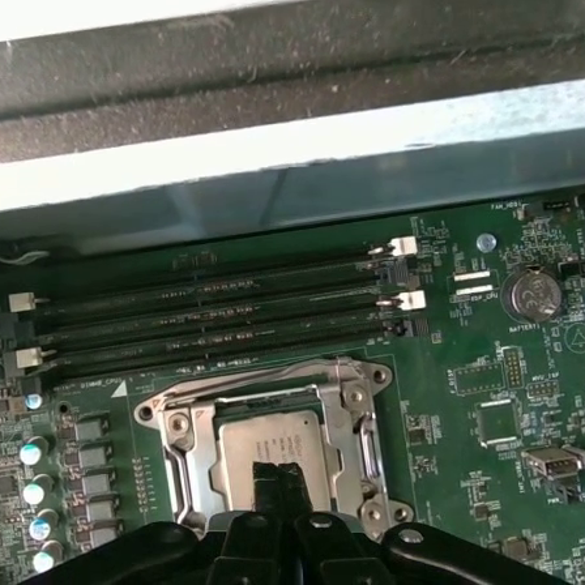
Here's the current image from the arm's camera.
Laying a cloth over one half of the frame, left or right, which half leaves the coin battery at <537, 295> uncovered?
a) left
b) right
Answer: a)
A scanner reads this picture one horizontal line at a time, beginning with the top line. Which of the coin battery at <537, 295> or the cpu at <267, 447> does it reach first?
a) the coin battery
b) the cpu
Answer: a)
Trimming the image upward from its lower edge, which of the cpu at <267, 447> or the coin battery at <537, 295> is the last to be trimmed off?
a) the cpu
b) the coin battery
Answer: b)
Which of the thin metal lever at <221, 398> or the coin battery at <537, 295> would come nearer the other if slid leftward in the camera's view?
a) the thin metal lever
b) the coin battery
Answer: b)
